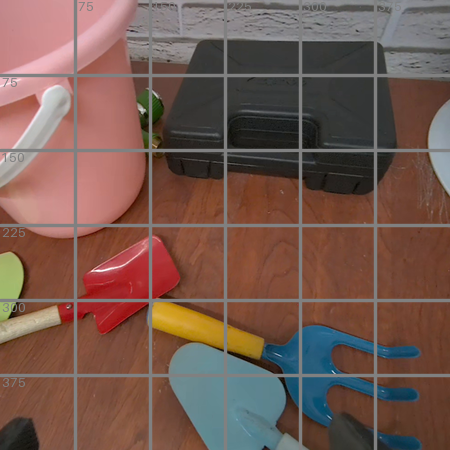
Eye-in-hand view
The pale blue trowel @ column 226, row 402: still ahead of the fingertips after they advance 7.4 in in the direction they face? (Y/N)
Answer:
N
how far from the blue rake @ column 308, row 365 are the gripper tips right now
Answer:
about 7.2 in
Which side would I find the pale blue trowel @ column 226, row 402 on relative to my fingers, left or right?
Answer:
right
